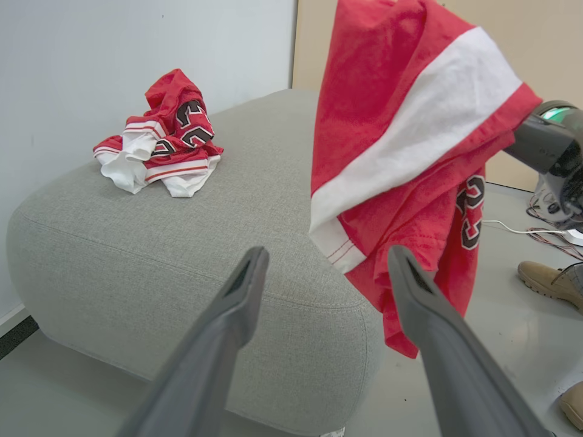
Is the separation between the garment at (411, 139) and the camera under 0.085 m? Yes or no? No
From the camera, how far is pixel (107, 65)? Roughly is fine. Somewhere near 0.65 m.
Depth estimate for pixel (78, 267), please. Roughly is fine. 0.38 m, roughly.
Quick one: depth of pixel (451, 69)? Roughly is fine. About 0.14 m from the camera.
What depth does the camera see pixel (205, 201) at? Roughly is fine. Roughly 0.42 m.
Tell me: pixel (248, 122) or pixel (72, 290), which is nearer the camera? Pixel (72, 290), I think.
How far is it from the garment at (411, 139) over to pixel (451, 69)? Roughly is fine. roughly 0.04 m
